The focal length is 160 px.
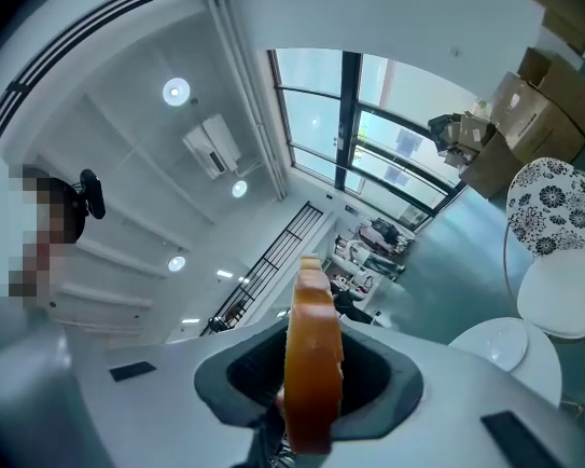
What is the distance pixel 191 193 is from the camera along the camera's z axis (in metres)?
4.659

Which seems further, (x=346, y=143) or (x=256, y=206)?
(x=256, y=206)

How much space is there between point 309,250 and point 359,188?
8.217 ft

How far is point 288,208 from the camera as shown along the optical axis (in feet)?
20.582

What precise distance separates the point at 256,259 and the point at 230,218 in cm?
212.8

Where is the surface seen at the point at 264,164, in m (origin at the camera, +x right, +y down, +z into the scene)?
(-0.981, -2.376, 5.330)

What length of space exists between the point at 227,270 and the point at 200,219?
2.103 meters

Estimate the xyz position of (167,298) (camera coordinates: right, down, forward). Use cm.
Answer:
(-515.3, 254.7, 555.0)

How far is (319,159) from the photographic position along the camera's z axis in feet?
14.384

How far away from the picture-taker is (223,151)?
388.3 centimetres

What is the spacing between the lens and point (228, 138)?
3.785 m

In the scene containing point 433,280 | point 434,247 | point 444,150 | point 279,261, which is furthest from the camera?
point 279,261

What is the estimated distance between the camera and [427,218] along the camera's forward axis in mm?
3201

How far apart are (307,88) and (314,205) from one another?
390.7cm

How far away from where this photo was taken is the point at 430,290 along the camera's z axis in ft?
6.008

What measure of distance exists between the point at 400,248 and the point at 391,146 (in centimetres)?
241.6

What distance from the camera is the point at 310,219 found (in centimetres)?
589.8

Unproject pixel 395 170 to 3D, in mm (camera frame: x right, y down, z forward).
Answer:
(2173, -1371, 2935)

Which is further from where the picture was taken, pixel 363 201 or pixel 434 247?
pixel 363 201

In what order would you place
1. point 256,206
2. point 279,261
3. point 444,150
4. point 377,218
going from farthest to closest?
point 256,206
point 279,261
point 377,218
point 444,150

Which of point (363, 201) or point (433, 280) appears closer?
point (433, 280)

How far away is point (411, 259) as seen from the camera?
3208 mm

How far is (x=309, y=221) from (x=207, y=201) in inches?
144.09
